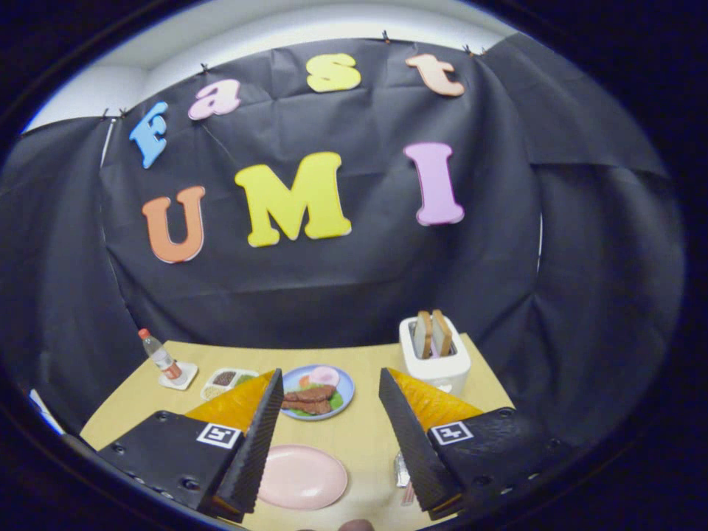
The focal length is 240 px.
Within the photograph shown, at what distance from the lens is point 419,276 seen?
0.755 metres

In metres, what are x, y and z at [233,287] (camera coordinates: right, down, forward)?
(-0.415, 0.088, 0.745)

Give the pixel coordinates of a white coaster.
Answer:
(183, 380)

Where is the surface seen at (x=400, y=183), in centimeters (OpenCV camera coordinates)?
(14.3, -28.6, 67.6)

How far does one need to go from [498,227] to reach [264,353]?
2.984 feet

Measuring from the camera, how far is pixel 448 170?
0.657m

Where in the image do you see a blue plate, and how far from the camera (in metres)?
[318,393], 0.462 metres

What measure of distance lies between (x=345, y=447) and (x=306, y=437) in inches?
3.45

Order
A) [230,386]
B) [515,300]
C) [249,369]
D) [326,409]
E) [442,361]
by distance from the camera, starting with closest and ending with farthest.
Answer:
1. [442,361]
2. [326,409]
3. [230,386]
4. [249,369]
5. [515,300]

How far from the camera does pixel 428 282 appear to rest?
763mm

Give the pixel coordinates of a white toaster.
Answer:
(434, 355)

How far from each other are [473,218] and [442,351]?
51.4 cm

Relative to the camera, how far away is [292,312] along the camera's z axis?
769 mm

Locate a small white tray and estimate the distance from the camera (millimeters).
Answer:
(226,381), 503 millimeters

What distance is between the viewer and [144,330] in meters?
0.420

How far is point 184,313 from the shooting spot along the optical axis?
76.1 centimetres

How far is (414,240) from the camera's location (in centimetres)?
72.1

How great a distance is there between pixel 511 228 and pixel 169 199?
1.245 meters

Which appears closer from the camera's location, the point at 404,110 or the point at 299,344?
the point at 404,110

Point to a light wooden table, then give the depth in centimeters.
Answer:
[366, 435], 36.3 centimeters

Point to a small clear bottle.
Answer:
(160, 356)

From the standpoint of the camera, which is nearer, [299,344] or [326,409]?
[326,409]

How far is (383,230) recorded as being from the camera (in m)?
0.713
